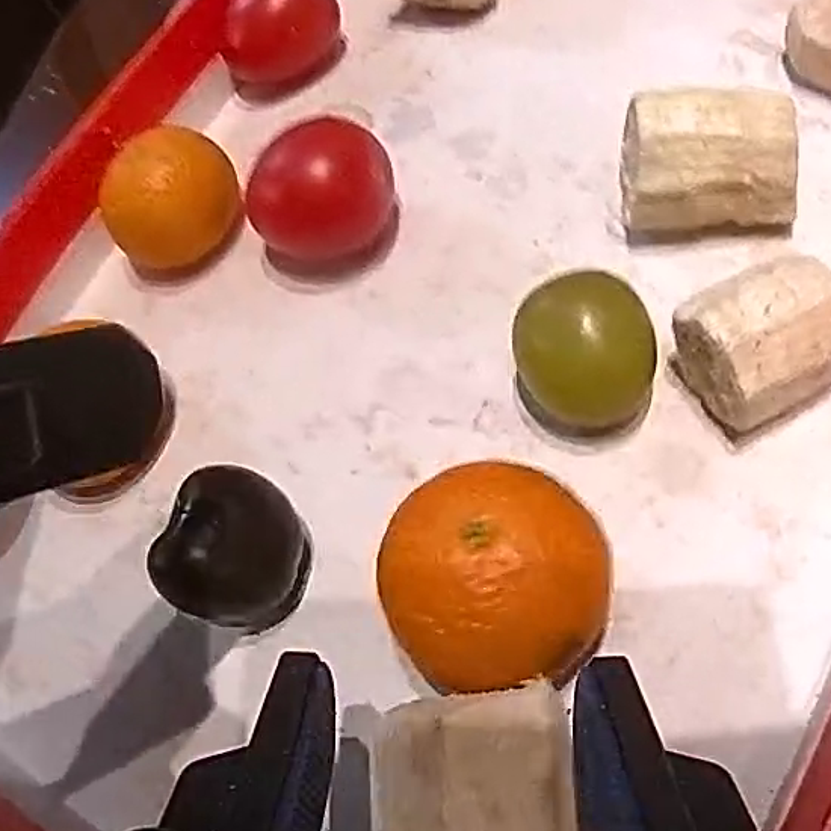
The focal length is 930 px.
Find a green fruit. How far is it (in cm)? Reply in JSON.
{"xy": [585, 351], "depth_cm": 15.4}
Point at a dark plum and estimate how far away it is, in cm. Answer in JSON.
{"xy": [230, 547], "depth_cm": 15.4}
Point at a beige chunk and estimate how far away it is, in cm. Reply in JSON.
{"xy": [479, 812], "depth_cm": 12.1}
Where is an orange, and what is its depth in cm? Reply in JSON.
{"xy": [494, 577], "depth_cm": 12.9}
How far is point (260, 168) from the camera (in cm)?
19.0
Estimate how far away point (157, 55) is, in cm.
22.2
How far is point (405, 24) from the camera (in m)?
0.24
